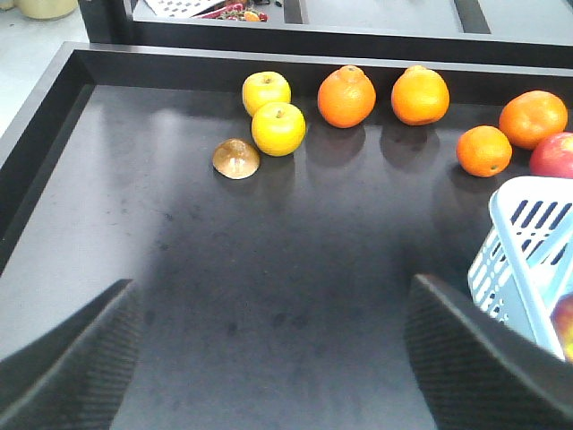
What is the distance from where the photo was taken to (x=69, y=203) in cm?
59.5

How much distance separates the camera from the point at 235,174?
2.095 feet

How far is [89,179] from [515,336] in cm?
62.1

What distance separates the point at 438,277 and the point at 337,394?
0.20m

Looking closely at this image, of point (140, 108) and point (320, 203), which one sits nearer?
point (320, 203)

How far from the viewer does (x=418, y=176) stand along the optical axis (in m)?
0.67

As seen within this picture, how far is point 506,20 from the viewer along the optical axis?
3.259 feet

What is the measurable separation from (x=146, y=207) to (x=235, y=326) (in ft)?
0.69

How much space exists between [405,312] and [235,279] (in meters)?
0.20

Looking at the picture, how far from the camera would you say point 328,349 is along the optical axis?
48.4 cm

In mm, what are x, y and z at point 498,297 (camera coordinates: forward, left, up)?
(454, -225, -103)

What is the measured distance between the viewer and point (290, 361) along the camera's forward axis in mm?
473

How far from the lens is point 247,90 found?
2.292 ft

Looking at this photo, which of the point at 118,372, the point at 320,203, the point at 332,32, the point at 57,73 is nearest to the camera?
the point at 118,372

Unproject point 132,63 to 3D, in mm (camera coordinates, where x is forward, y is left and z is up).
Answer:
(741, 237, 221)

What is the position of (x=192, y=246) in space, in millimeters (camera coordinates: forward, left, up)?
(562, 105, -64)

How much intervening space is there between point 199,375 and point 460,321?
41.5cm

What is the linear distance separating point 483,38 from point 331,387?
2.242ft

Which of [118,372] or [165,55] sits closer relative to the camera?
[118,372]

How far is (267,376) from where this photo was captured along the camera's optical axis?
18.13 inches

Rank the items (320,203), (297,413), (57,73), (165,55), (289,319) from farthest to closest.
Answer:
1. (165,55)
2. (57,73)
3. (320,203)
4. (289,319)
5. (297,413)

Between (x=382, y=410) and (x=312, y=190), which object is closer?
(x=382, y=410)

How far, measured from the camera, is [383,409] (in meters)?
0.45
